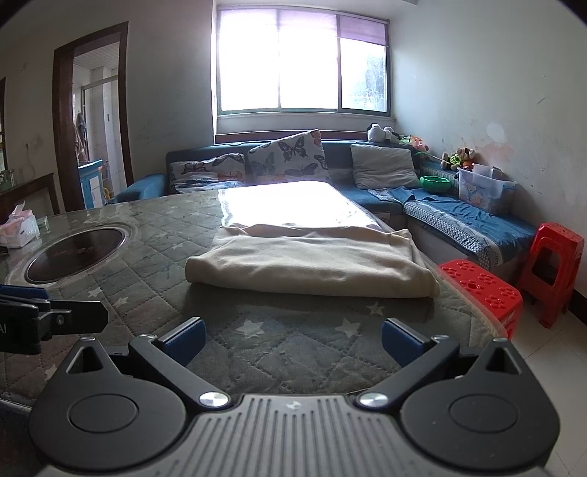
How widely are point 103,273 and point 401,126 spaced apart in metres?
3.239

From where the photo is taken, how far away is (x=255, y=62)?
7.947 ft

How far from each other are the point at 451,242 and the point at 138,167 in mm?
2435

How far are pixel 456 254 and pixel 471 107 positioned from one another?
139.9cm

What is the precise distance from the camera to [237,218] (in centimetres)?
50.7

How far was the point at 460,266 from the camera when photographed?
0.714 m

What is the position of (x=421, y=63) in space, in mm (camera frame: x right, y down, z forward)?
(1316, -1975, 2072)

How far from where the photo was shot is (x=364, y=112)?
9.261ft

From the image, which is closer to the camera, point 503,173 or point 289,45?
point 503,173

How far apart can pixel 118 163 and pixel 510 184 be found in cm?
520.6

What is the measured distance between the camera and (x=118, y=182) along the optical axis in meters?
3.833

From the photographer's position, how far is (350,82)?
8.829ft

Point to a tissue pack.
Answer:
(18,229)

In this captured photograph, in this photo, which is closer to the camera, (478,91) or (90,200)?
(478,91)

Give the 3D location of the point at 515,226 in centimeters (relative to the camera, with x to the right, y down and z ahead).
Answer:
(138.3, -17.8, 128.1)

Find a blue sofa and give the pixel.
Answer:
[361,197]

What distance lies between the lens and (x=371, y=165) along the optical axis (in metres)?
2.172

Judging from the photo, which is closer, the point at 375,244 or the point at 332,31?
the point at 375,244

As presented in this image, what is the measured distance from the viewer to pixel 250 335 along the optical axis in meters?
0.231
